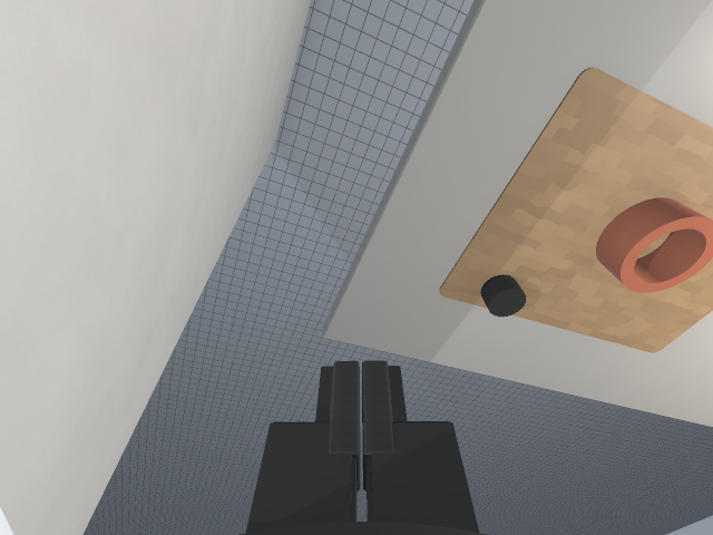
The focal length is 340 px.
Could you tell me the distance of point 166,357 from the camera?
0.401 metres

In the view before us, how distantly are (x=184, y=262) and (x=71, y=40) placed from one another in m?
0.265

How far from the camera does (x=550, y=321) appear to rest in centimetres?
52.1

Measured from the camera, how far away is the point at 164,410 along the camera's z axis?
2.005 metres

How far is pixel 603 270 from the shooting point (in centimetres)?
46.7

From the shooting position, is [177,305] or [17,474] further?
[177,305]

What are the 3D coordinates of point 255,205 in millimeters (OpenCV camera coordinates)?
(-373, -229, 1273)

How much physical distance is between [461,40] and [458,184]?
13.6cm

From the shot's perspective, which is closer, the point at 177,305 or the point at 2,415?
the point at 2,415

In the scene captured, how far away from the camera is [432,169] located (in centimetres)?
37.5

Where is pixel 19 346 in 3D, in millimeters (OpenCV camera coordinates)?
(-127, 30, 129)

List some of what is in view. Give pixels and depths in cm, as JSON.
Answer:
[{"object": "cap", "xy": [502, 295], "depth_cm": 44.5}]

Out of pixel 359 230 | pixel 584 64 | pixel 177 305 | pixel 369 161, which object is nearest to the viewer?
pixel 584 64

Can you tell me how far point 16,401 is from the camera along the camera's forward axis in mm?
137

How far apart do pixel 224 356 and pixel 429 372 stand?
1.096m

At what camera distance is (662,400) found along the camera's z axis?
671 millimetres

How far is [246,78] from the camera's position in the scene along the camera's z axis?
397mm

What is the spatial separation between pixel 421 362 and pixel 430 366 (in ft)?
0.200
